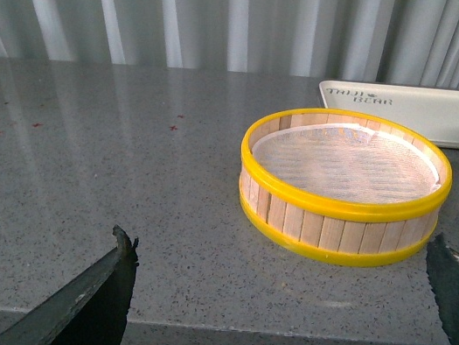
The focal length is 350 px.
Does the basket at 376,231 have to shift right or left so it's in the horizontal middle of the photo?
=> left
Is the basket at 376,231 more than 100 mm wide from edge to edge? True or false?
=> true
